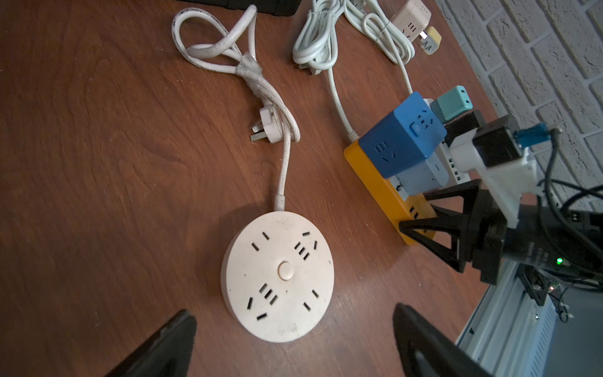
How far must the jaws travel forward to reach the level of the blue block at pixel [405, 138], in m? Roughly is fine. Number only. 0.16
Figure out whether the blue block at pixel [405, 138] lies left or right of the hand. right
